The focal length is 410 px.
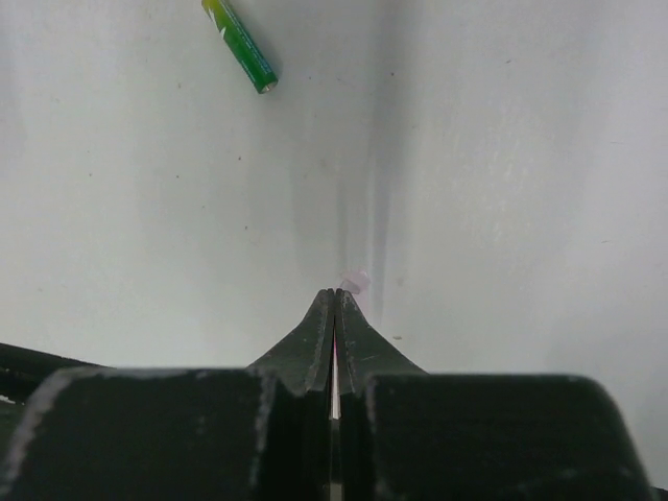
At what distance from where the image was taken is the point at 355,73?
0.557ft

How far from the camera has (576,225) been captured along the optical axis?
6.66 inches

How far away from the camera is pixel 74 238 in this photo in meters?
0.225

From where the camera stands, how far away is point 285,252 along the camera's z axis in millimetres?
201

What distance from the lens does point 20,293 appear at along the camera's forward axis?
0.807ft

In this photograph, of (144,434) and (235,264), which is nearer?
(144,434)

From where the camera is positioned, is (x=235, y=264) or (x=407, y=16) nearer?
(x=407, y=16)

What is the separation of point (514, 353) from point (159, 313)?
188mm

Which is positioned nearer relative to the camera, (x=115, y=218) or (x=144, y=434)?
(x=144, y=434)

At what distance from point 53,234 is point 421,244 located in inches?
7.97

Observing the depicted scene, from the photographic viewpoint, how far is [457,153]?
6.72 inches

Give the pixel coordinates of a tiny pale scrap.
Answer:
(355, 280)

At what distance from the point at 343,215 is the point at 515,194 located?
0.074m

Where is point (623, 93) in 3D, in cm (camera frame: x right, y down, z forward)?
(10.7, -6.0, 15.2)

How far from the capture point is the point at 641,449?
0.633 ft

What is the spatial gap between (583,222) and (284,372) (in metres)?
0.149

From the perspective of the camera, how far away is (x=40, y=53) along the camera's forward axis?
19.7 centimetres

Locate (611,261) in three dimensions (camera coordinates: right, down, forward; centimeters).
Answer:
(11.5, 0.3, 17.0)
